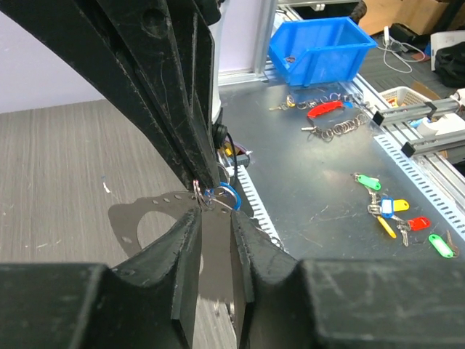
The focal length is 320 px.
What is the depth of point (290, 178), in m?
0.652
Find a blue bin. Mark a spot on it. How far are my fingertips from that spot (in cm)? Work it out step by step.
Where the fingertips would meet: pixel (214, 214), depth ≈ 14.9 cm
Blue bin: pixel (318, 49), depth ≈ 77.4 cm
Forward = object depth - fingertip depth = 77.4 - 14.9 = 62.5 cm
Right of the fingertips ≈ 24.9 cm
Down from the fingertips ≈ -33.3 cm
Total distance = √(forward² + right² + down²) = √(62.5² + 24.9² + (-33.3)²) = 75.1 cm
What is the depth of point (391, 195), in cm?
63.7
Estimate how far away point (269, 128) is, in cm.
74.8
